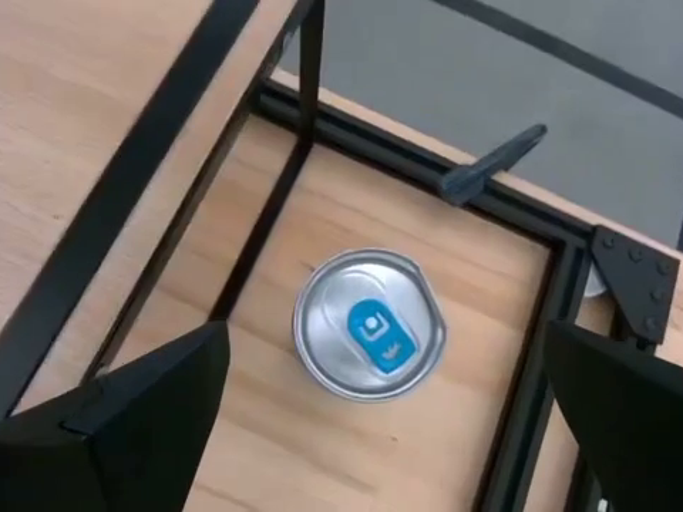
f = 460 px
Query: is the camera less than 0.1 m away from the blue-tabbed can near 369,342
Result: no
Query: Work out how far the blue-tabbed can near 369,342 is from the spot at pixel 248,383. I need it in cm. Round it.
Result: 14 cm
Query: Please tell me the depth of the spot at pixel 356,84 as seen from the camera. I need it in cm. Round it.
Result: 129 cm
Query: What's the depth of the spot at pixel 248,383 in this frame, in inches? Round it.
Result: 11 in
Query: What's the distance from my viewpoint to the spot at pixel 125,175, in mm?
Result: 143 mm
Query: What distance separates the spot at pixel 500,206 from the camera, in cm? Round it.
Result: 31 cm
